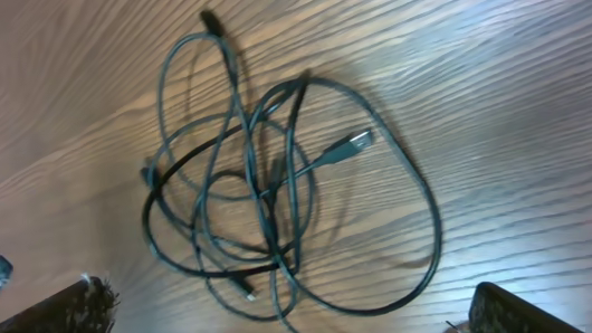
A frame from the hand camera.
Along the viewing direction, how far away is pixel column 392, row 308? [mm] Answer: Looks like 291 millimetres.
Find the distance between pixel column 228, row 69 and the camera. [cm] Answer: Estimated at 30.2 centimetres.
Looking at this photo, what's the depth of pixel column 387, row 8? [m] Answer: Pixel column 387, row 8 sits about 0.232 metres away.
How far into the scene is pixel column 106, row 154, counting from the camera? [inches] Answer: Looks like 16.1 inches.
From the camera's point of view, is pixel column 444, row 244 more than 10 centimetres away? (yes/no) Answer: Yes
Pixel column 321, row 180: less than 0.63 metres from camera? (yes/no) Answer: Yes
